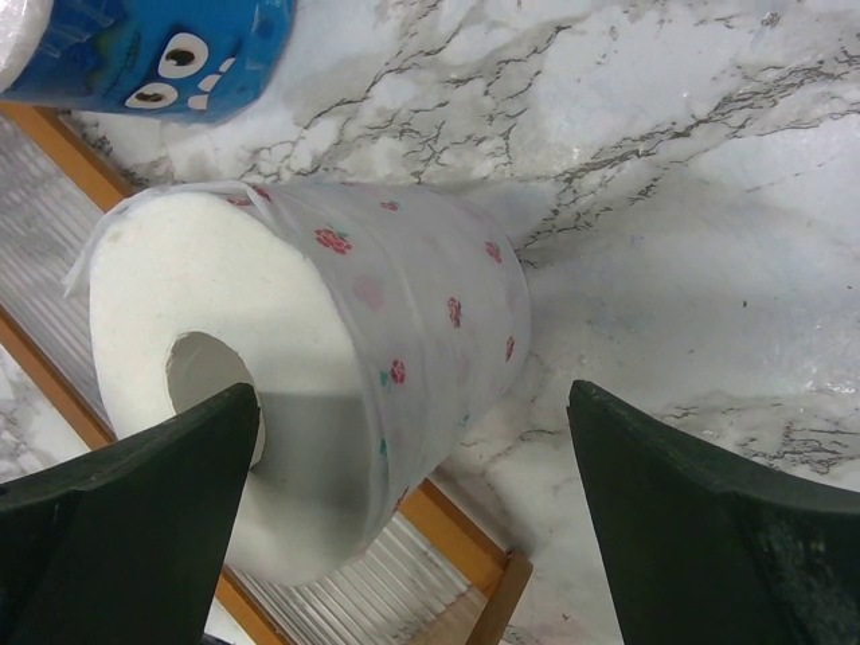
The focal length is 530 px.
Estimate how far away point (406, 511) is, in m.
0.237
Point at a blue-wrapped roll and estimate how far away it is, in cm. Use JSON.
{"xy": [160, 53], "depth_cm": 19.4}
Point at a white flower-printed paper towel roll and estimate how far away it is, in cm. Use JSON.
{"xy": [323, 390], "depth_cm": 12.1}
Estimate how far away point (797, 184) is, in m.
0.163
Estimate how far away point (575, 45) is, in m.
0.183
